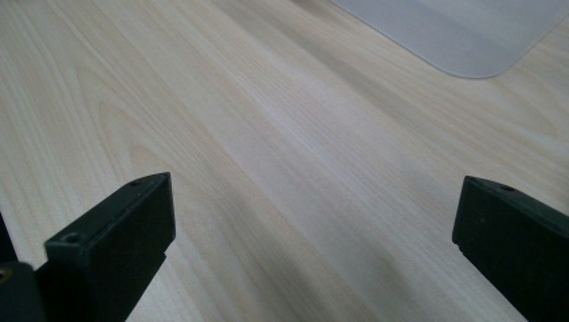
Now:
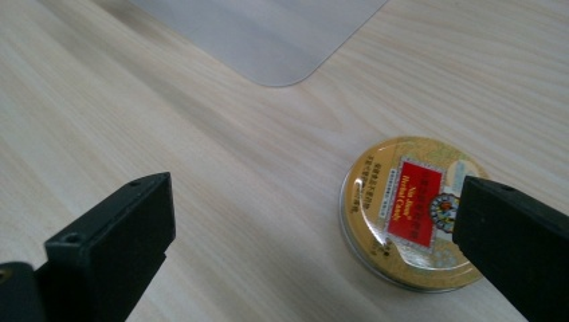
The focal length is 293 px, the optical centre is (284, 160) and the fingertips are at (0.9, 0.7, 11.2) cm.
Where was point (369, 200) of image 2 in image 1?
out of view
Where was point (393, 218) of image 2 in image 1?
out of view
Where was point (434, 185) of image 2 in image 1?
out of view
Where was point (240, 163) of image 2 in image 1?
[439, 155]
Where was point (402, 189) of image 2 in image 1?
out of view
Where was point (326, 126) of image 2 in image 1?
[536, 128]
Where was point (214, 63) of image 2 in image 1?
[391, 46]
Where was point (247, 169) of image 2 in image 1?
[448, 164]
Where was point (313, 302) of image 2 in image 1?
out of view
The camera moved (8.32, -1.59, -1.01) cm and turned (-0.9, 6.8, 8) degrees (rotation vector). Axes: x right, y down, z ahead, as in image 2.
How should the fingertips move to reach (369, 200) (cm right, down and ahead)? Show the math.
Match in image 1: out of view, so can't triangulate
Depth ≈ 12.9 cm
Right of the camera = (x - centre x) · depth / focal length = (369 - 284) · 12.9 / 293 = 3.7 cm
Down from the camera = (y - centre y) · depth / focal length = (200 - 160) · 12.9 / 293 = 1.8 cm
Offset = (right, down, depth) - fingertips = (3.7, 1.8, 12.9) - (0.9, 0.7, 11.2) = (2.8, 1.1, 1.7) cm
Between the fingers? maybe
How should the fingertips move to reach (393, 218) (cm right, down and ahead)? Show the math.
Match in image 1: out of view, so can't triangulate
Depth ≈ 12.5 cm
Right of the camera = (x - centre x) · depth / focal length = (393 - 284) · 12.5 / 293 = 4.7 cm
Down from the camera = (y - centre y) · depth / focal length = (218 - 160) · 12.5 / 293 = 2.5 cm
Offset = (right, down, depth) - fingertips = (4.7, 2.5, 12.5) - (0.9, 0.7, 11.2) = (3.8, 1.8, 1.3) cm
Between the fingers? no
